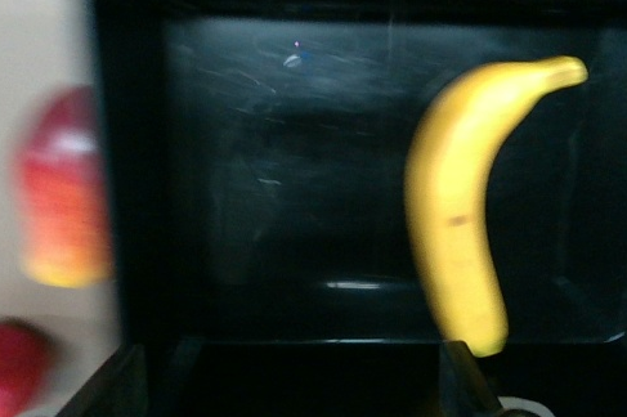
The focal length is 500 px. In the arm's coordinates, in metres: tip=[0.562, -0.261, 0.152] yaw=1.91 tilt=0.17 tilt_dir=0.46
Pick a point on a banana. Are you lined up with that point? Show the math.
Banana: at (465, 128)
Spot straight below the gripper: (305, 199)
Offset right in the image ≈ 0.089 m
Offset up in the image ≈ 0.050 m
Image right, in the arm's axes = (cos(yaw), sin(yaw)) = (cos(1.91), sin(1.91)) = (-0.333, 0.943)
Image up, in the arm's axes = (-sin(yaw), cos(yaw)) = (-0.943, -0.333)
Move = offset right × image right + offset up × image up = 0.089 × (-0.333, 0.943) + 0.050 × (-0.943, -0.333) = (-0.077, 0.067) m
Goal = tip + move = (0.562, -0.261) + (-0.077, 0.067) = (0.485, -0.194) m
Distance to move = √((-0.077)² + 0.067²) = 0.102 m
Lined up (within 0.02 m)? 0.102 ≥ 0.02, so no
